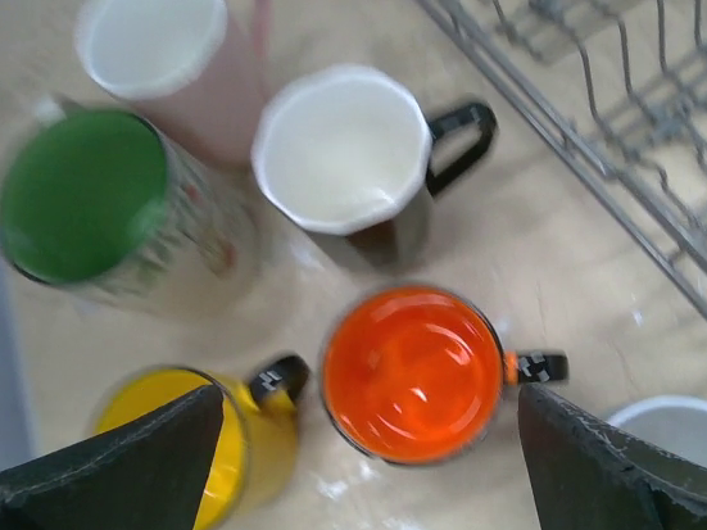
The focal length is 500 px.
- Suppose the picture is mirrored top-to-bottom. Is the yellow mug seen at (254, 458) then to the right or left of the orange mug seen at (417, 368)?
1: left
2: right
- 1: left
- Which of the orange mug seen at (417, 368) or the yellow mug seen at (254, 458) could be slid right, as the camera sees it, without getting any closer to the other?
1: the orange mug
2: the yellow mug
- 1: the orange mug
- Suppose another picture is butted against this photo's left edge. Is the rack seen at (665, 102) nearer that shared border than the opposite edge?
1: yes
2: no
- 2: no
